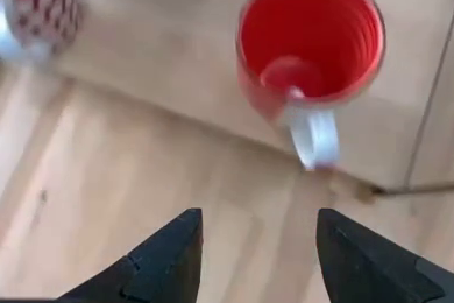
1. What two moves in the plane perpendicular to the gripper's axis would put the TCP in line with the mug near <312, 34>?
4.9 cm to the right, then 4.8 cm up
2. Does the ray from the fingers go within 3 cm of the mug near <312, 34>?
no
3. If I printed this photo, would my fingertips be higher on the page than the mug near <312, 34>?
no
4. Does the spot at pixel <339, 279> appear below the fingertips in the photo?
yes
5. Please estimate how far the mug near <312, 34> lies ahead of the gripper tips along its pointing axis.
about 19.1 cm
